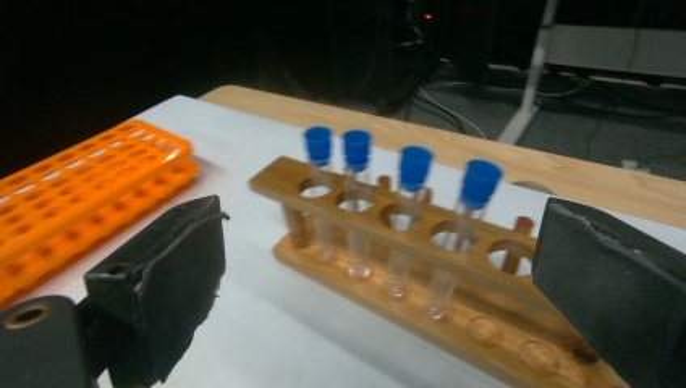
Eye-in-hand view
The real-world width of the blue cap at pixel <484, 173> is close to 1.3cm.
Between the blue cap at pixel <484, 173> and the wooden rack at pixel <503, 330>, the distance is 11.4cm.
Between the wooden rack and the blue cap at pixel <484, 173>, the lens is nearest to the blue cap.
